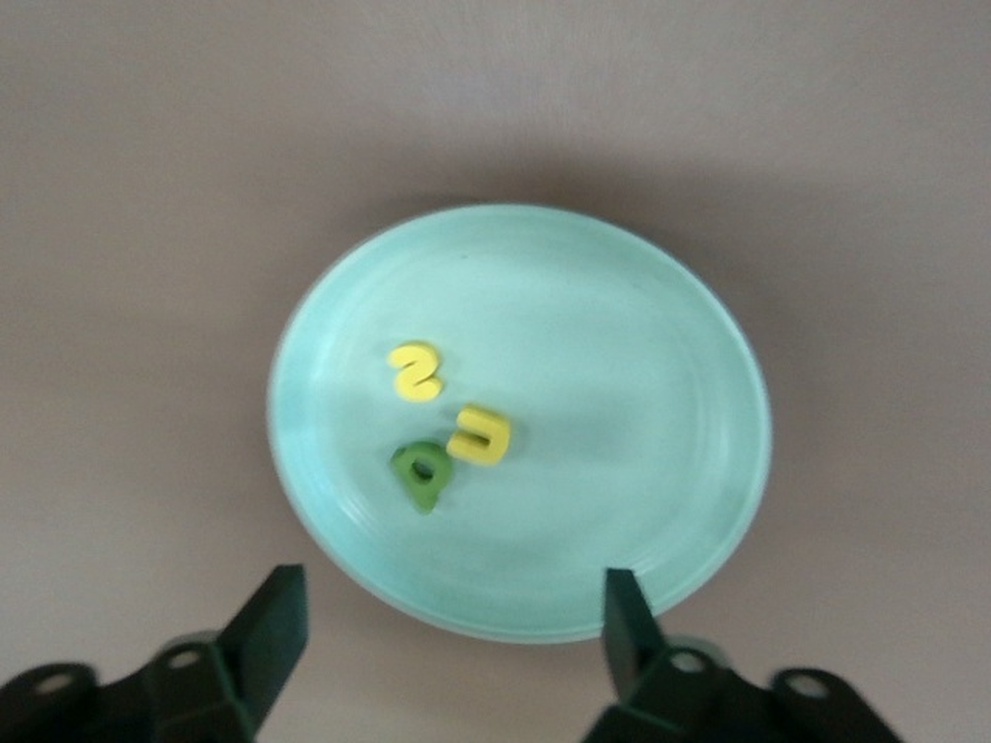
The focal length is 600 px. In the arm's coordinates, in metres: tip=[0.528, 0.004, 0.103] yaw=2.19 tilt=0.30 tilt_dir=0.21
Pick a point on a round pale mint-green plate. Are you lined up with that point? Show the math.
Round pale mint-green plate: pixel (565, 325)
Going straight down, the gripper lands at: (500, 423)
Offset right in the picture ≈ 0.027 m
Offset up in the picture ≈ 0.043 m
Picture right, in the arm's axes = (cos(yaw), sin(yaw)) = (cos(2.19), sin(2.19)) = (-0.580, 0.814)
Picture up, in the arm's axes = (-sin(yaw), cos(yaw)) = (-0.814, -0.580)
Move = offset right * picture right + offset up * picture up = 0.027 * (-0.580, 0.814) + 0.043 * (-0.814, -0.580) = (-0.051, -0.003) m
New position = tip + move = (0.528, 0.004) + (-0.051, -0.003) = (0.477, 0.001) m
Length of the move = sqrt((-0.051)^2 + (-0.003)^2) = 0.051 m
Lined up (within 0.02 m)? 0.051 >= 0.02, so no
